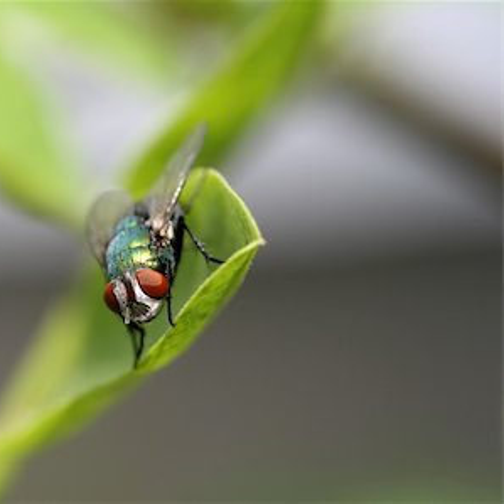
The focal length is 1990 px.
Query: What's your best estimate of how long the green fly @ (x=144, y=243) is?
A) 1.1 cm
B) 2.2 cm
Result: A
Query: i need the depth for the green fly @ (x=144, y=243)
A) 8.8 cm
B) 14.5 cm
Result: A
